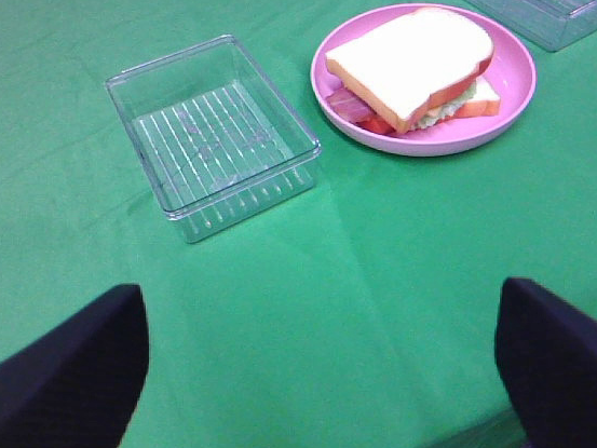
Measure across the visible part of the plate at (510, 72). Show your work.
Real size ≈ 20.9 cm
Edges: (311, 79), (536, 79)
Size in pixels = 536 - 311 = 225 px
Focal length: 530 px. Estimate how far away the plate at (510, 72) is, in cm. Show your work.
Depth = focal length × real size / size in pixels = 530 × 20.9 / 225 = 49.2 cm
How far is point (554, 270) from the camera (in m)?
0.40
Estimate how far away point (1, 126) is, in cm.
54.1
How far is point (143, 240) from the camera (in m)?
0.44
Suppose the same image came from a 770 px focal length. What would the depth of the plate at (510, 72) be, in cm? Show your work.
Depth = focal length × real size / size in pixels = 770 × 20.9 / 225 = 71.5 cm
